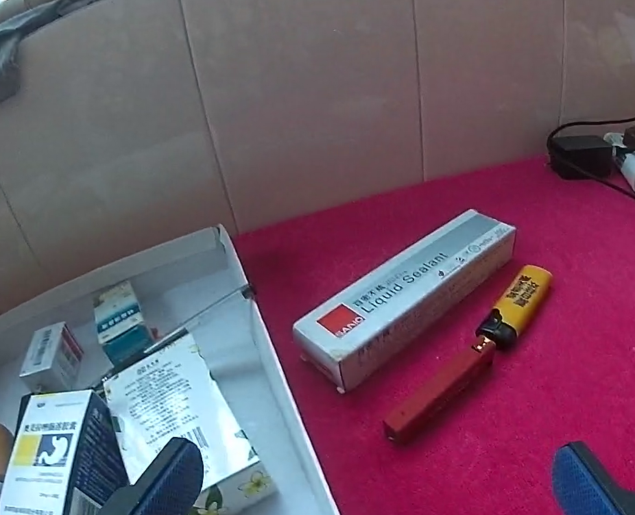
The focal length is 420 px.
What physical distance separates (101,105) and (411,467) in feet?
1.108

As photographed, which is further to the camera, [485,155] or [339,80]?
[485,155]

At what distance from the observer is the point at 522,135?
0.427m

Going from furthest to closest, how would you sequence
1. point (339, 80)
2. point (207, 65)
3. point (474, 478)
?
point (339, 80)
point (207, 65)
point (474, 478)

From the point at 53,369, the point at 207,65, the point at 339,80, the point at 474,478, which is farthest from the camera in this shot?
the point at 339,80

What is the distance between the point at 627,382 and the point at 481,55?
329 millimetres

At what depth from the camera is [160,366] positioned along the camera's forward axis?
216 mm

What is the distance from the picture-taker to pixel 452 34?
1.146 feet

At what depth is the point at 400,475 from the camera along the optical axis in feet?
0.586

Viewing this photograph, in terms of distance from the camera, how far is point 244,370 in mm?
250

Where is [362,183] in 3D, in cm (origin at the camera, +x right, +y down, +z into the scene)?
(4.2, -7.2, 40.5)

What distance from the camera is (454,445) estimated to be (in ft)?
0.609

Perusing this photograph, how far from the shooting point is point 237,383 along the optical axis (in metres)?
0.243

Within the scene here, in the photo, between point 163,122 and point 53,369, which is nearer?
point 53,369

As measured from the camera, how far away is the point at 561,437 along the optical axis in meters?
0.174

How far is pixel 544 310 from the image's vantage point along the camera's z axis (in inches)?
9.74

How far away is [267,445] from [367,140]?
0.283 metres

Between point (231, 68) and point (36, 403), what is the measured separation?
10.84 inches

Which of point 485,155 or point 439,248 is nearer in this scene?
point 439,248

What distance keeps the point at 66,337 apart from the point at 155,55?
222 mm

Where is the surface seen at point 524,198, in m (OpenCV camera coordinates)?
(0.192, -0.062, 0.365)

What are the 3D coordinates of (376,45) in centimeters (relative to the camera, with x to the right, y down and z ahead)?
(4.5, -19.1, 34.0)

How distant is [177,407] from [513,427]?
0.170 meters
